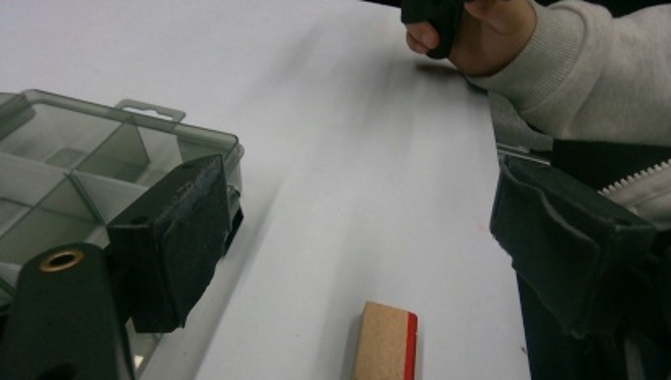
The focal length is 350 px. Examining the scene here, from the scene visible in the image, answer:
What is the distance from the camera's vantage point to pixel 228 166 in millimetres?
186

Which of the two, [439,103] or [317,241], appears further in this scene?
[439,103]

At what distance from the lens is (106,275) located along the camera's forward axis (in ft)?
0.210

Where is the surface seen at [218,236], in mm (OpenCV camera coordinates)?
(-31, 12, 95)

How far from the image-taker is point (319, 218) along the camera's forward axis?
0.215 meters

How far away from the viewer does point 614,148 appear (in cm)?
32.0

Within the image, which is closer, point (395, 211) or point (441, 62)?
point (395, 211)

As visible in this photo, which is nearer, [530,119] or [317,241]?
[317,241]

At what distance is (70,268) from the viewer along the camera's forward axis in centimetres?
6.5

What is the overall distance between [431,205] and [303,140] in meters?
0.104

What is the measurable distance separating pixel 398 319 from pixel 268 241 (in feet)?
0.273

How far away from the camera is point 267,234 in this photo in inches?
8.01

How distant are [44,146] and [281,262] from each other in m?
0.170

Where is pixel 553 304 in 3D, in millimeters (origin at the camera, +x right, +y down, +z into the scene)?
(49, 26, 78)

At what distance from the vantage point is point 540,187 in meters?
0.082

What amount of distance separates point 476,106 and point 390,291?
8.32 inches

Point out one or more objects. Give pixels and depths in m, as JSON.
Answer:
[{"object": "block", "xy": [385, 345], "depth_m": 0.152}]

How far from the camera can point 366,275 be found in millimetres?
193
